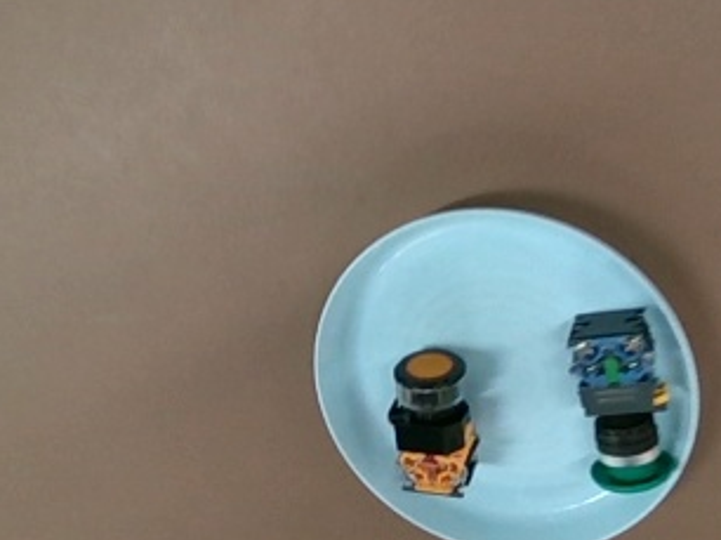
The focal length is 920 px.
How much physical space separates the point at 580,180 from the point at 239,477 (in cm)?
26.6

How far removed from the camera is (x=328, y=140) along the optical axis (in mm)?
436

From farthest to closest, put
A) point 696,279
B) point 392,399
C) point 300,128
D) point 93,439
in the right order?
point 93,439 > point 392,399 > point 300,128 > point 696,279

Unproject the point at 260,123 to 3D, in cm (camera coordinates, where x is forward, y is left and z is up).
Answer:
(44.5, 4.8, 7.1)

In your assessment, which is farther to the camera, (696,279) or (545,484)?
(545,484)

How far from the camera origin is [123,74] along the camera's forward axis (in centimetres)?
46.1

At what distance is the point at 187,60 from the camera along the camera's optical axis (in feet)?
1.463

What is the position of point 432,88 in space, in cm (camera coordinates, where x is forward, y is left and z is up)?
(40.9, -3.3, 8.2)

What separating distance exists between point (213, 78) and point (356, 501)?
240 mm

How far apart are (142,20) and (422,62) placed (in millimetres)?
142

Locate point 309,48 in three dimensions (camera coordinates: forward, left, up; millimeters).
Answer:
(422, 23, 103)

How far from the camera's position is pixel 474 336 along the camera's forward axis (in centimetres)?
44.4

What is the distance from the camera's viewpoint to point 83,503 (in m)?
0.584

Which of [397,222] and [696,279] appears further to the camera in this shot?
[397,222]

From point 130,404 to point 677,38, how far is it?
0.360 m

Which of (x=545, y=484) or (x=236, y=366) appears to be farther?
(x=236, y=366)

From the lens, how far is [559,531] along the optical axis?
45.8 cm

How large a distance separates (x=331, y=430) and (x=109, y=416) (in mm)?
153

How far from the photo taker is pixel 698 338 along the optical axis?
0.410 metres

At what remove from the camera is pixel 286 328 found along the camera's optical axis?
0.485m

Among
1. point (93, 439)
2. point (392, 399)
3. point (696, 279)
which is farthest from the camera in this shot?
point (93, 439)

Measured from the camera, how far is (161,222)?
1.596ft
